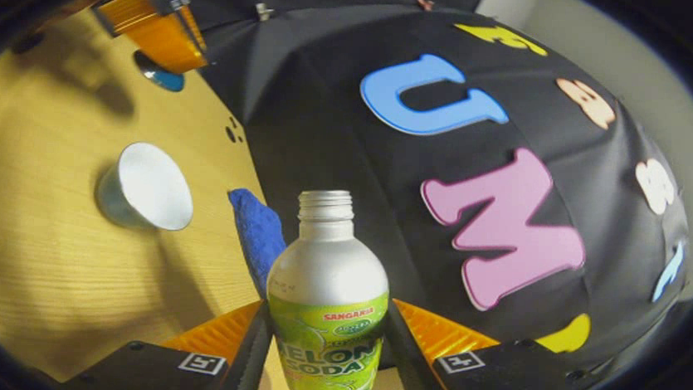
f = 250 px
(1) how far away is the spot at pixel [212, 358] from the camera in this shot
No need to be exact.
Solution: 6 cm.
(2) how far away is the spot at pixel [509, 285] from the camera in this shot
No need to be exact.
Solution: 41 cm.
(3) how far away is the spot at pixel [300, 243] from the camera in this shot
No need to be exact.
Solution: 12 cm.
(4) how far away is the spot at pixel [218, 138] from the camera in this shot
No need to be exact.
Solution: 43 cm.
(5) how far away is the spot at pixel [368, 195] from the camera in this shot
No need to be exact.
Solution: 53 cm.
